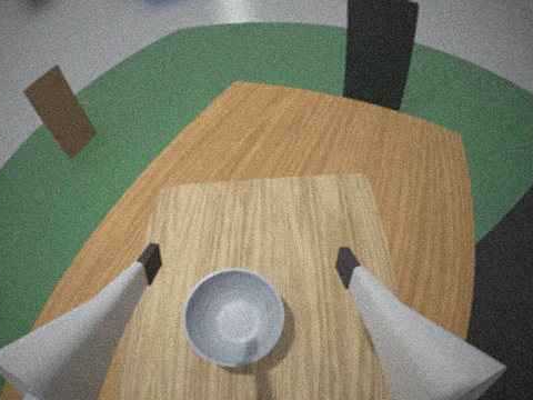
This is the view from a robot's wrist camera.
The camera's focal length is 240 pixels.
With respect to the gripper tips, the lateral displacement of the bowl at (233,317) is 0.016 m left.
Compared with the jaws, the surface at (162,160) is off to the left.
Distance from the fingertips to the surface at (223,126): 0.340 m.
The surface at (328,307) is located 0.140 m from the end effector's fingertips.
To point right at the bowl at (233,317), the image-frame shift for the gripper is down.
Along the gripper's pointing direction, the bowl at (233,317) lies ahead of the fingertips by 0.057 m.
The approach depth from the fingertips to the surface at (162,160) is about 0.278 m.
